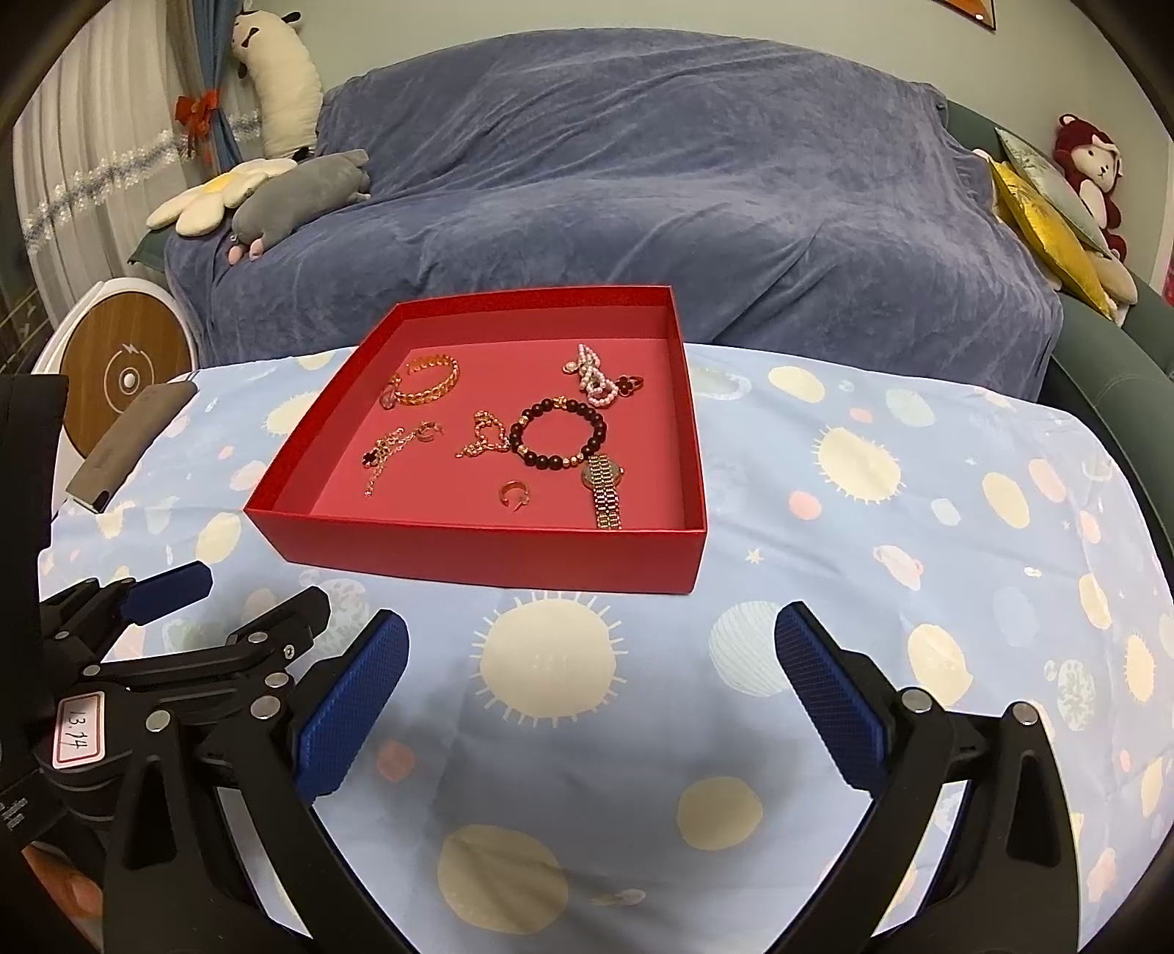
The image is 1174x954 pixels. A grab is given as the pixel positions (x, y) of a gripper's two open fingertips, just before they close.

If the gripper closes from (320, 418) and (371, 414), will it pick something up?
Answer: Yes

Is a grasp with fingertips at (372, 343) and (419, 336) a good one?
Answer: No

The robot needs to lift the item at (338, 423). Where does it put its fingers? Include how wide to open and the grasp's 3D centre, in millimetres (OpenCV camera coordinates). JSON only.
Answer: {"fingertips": [[659, 466], [718, 489]], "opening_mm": 34, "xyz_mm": [52, 1, 232]}

